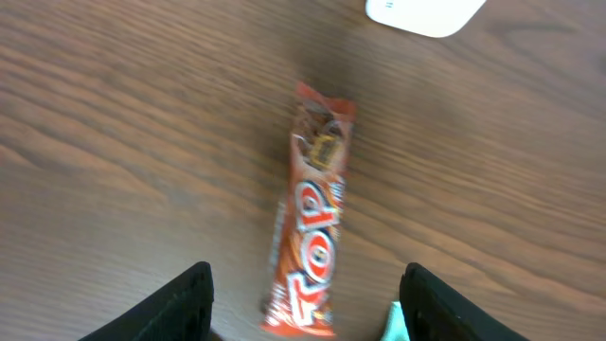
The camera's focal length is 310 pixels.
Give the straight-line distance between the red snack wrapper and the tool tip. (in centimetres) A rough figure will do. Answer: 10
